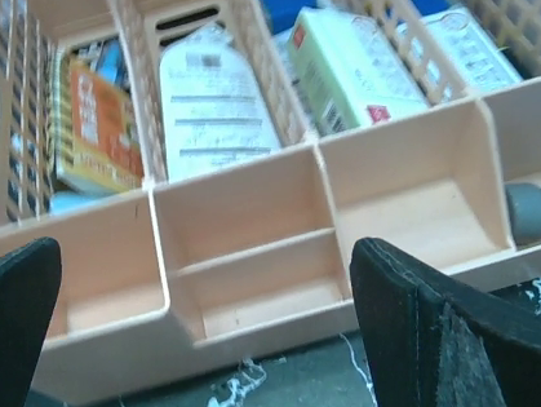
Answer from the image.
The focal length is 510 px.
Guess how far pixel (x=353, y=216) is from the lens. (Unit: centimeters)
28.5
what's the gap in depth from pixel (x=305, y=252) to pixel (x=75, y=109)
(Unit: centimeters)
4.4
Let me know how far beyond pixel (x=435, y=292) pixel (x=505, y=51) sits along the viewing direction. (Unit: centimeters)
24.6
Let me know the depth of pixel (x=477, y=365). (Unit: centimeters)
8.1
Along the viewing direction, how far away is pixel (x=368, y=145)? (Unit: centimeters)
24.9
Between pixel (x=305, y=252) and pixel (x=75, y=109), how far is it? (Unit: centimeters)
16.3
